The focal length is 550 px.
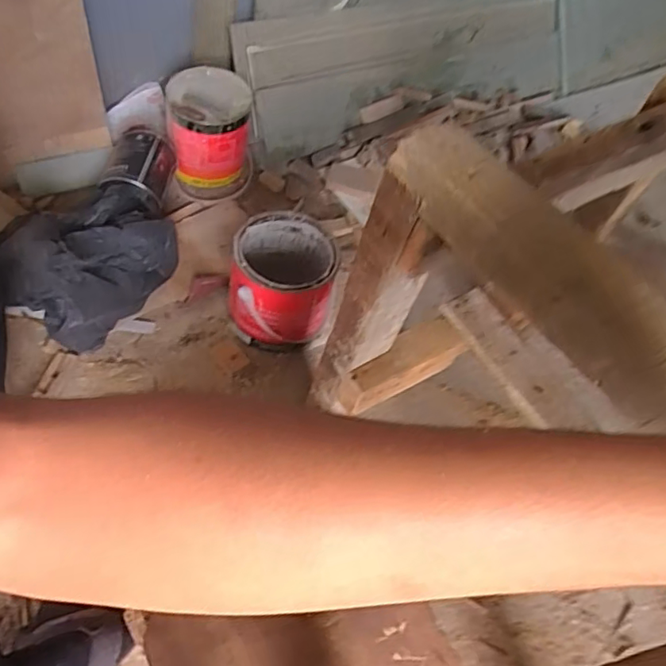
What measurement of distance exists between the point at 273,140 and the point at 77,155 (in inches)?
14.52

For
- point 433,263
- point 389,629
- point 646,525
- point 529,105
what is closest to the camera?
point 646,525

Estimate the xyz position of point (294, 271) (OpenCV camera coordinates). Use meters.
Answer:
(-0.063, -0.102, 0.869)

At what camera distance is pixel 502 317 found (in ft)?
2.01

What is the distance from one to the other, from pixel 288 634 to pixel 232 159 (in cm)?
76.3

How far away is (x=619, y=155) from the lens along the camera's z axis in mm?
454

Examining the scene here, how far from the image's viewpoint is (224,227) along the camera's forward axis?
3.137ft

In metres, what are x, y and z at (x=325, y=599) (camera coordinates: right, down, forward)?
(-0.004, 0.090, 0.201)

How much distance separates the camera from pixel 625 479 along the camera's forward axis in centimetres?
17.9

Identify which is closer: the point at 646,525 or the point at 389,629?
the point at 646,525

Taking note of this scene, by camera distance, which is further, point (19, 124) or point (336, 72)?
point (336, 72)

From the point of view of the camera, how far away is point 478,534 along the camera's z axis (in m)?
0.18

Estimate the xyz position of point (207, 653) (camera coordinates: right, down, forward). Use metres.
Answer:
(-0.099, 0.244, 0.445)

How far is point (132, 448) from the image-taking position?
0.631 ft

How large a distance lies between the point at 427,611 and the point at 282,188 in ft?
2.50

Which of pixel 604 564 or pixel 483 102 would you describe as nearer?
pixel 604 564

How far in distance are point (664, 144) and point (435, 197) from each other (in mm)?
281

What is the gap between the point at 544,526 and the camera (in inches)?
7.06

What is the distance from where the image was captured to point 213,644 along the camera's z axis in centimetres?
44.9

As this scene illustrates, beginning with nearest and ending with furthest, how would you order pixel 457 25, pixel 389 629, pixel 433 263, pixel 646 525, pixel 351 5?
pixel 646 525 < pixel 389 629 < pixel 433 263 < pixel 351 5 < pixel 457 25

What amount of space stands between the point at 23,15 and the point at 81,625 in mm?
801

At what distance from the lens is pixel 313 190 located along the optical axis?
1031 mm

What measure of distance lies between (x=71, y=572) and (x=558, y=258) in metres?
0.27
